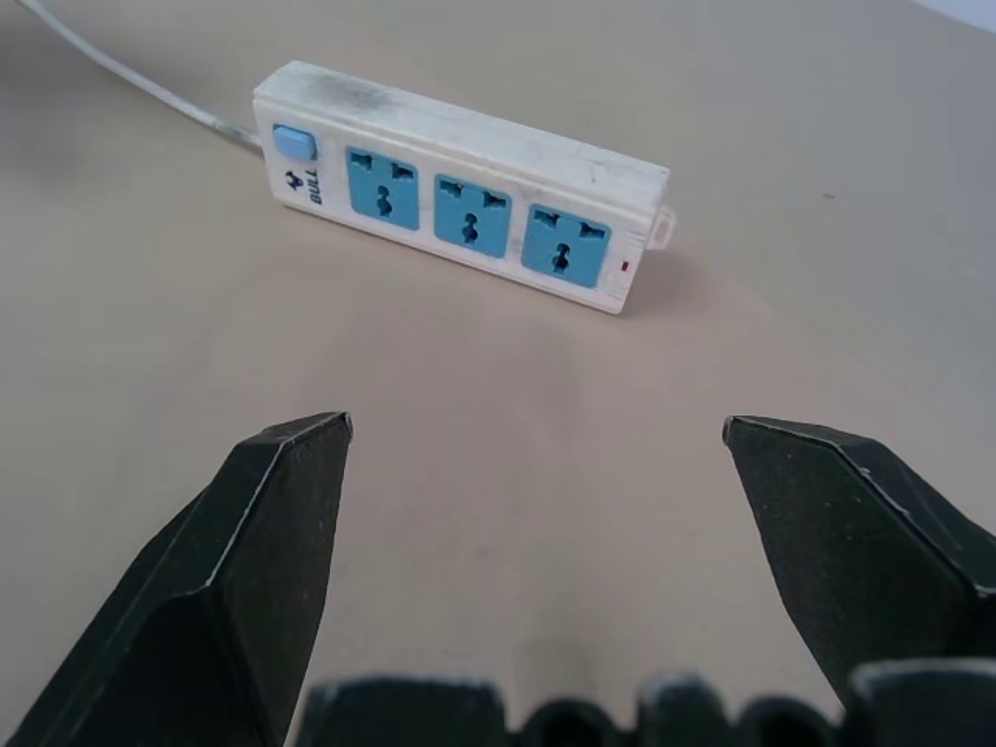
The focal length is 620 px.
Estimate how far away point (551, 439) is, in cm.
22.7
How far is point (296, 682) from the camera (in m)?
0.07
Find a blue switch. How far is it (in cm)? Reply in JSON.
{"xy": [296, 143], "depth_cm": 25.3}
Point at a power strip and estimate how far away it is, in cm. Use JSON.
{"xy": [554, 213], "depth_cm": 23.8}
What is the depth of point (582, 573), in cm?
19.3
